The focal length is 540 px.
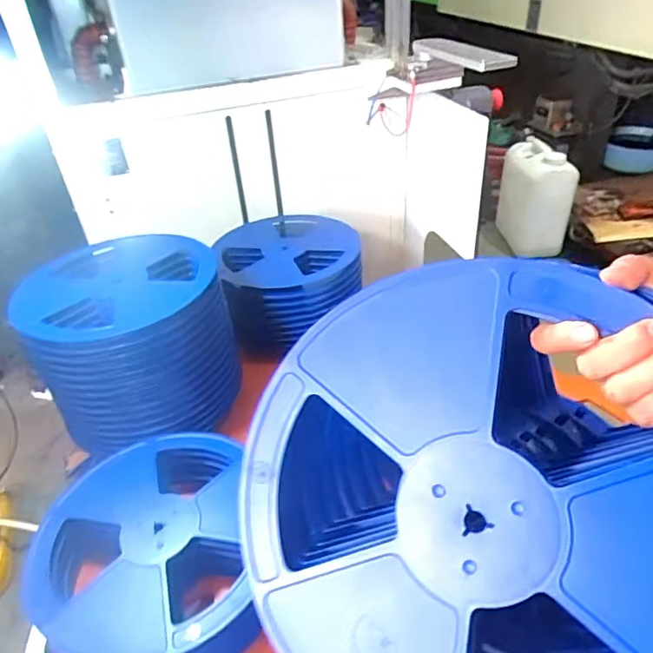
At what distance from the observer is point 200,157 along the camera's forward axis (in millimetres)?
1212

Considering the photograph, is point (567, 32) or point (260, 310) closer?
point (260, 310)

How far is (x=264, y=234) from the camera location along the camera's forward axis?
121.9cm

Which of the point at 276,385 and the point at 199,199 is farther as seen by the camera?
the point at 199,199

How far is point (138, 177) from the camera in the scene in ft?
3.917

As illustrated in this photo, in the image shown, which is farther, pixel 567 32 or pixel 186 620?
pixel 567 32

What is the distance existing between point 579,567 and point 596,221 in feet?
7.174

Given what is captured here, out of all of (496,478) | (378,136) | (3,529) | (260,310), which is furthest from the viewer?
(378,136)

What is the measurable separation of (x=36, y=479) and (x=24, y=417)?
21.0 cm

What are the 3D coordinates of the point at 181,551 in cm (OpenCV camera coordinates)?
(-18.2, 28.2, 66.9)

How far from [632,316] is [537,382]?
0.106m

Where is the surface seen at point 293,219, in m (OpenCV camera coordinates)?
(-0.077, -0.253, 1.264)

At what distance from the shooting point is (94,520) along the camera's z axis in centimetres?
72.0

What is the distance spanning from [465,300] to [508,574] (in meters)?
0.170

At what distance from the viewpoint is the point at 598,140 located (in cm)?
251.0

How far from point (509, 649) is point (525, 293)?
0.919 ft

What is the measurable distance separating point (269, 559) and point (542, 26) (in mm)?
2576

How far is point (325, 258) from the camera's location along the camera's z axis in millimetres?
1129

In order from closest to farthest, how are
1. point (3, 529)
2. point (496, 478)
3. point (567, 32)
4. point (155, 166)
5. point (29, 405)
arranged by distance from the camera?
point (496, 478) < point (3, 529) < point (155, 166) < point (29, 405) < point (567, 32)

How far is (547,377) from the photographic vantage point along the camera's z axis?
16.12 inches

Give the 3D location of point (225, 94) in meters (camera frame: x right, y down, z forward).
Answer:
(-0.215, -0.494, 1.139)

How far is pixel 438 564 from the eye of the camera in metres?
0.336

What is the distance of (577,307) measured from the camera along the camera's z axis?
0.323 metres
